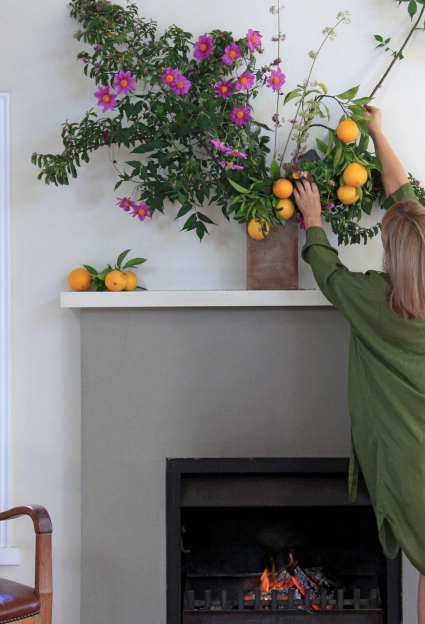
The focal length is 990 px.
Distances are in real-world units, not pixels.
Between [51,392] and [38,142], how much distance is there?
826 millimetres

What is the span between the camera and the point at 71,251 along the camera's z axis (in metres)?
3.30

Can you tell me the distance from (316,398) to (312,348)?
6.4 inches

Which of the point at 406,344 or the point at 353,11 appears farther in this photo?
the point at 353,11

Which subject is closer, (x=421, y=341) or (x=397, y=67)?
(x=421, y=341)

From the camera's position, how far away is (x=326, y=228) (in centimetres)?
319

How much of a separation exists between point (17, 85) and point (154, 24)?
507 millimetres

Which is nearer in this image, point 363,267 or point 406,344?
point 406,344

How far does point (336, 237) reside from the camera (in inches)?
126

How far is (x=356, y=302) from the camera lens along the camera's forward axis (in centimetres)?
275

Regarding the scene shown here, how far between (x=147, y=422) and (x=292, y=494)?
0.52m

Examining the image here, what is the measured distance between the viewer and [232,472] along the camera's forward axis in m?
3.14

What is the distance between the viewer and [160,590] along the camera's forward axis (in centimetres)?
316

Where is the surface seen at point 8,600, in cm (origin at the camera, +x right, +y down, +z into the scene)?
(-55, 78, 275)

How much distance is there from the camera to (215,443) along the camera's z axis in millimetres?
3158

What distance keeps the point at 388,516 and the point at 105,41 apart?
166 cm

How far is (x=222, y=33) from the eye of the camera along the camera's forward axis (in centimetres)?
306

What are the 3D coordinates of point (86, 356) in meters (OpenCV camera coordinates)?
(-0.40, 0.14, 3.18)

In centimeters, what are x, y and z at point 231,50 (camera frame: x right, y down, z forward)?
(6, -80, 300)

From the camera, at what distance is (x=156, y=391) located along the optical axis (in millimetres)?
3159

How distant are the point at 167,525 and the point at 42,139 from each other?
4.32 feet
